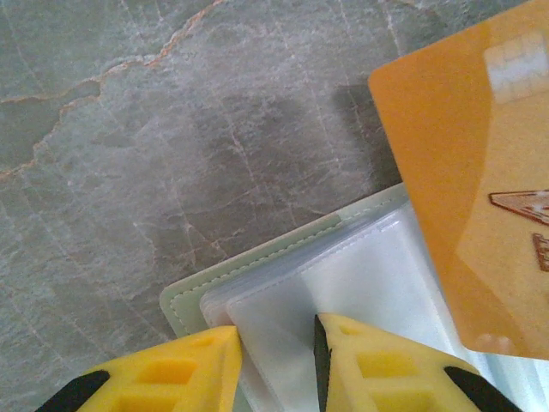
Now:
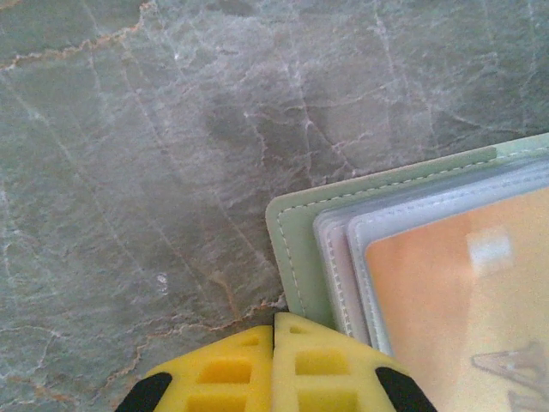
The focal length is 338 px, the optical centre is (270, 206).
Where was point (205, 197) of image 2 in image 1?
[109, 293]
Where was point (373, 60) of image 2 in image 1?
[236, 172]
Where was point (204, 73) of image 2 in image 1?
[95, 194]
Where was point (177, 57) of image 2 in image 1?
[69, 183]
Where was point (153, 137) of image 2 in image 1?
[58, 248]
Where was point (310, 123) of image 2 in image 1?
[190, 226]
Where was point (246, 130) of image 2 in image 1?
[137, 236]
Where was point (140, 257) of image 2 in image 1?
[58, 346]
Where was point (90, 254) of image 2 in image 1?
[13, 349]
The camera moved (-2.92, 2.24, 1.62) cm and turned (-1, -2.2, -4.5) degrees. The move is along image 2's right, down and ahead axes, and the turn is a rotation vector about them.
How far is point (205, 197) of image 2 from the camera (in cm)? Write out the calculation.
Same point in image 1: (109, 293)
Lens distortion: small
Without the rotation = (109, 293) rotated by (1, 2.2, 4.5) degrees = (119, 273)
Shift in x = 119 - 205 = -86 px
Pixels from centre = 119 - 270 = -151 px
Depth = (focal length · move right - pixels from centre · move ahead) / shift = (338 · (-2.92) - (-151) · 1.62) / (-86) = (-986.96 - (-244.62)) / (-86) = -742.34 / (-86) = 8.6 cm
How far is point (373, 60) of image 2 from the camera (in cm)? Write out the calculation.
Same point in image 1: (236, 172)
Lens distortion: small
Without the rotation = (236, 172) rotated by (1, 2.2, 4.5) degrees = (252, 164)
Shift in x = 252 - 373 = -121 px
Pixels from centre = 252 - 270 = -18 px
Depth = (focal length · move right - pixels from centre · move ahead) / shift = (338 · (-2.92) - (-18) · 1.62) / (-121) = (-986.96 - (-29.16)) / (-121) = -957.8 / (-121) = 7.9 cm
